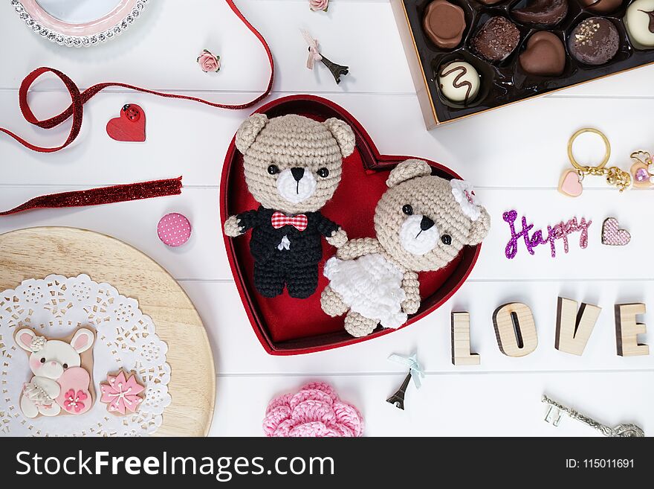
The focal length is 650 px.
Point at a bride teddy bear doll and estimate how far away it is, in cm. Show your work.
Location: (402, 248)
Edge pixels: (344, 321), (460, 180)
Apparent span = sqrt((460 - 344)^2 + (321 - 180)^2) = 183 px
True span: about 11.6 cm
Distance from the camera = focal length * true span / apparent span = 650 * 11.6 / 183 = 41.2 cm
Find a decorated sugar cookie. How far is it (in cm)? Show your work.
Location: (57, 374)
Edge pixels: (54, 415), (60, 339)
Apparent span = sqrt((60 - 54)^2 + (415 - 339)^2) = 76 px
True span: about 5.2 cm
Distance from the camera = focal length * true span / apparent span = 650 * 5.2 / 76 = 44.5 cm
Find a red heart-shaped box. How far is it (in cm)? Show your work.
Location: (342, 209)
Edge pixels: (313, 350), (338, 106)
Apparent span = sqrt((338 - 313)^2 + (350 - 106)^2) = 245 px
True span: about 16.8 cm
Distance from the camera = focal length * true span / apparent span = 650 * 16.8 / 245 = 44.6 cm
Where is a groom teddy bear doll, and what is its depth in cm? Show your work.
Location: (290, 197)
Edge pixels: (279, 294), (297, 115)
Apparent span = sqrt((297 - 279)^2 + (294 - 115)^2) = 180 px
True span: about 11.1 cm
Distance from the camera = focal length * true span / apparent span = 650 * 11.1 / 180 = 40.1 cm
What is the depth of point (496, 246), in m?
0.479
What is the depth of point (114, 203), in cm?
46.1
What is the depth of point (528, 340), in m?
0.476
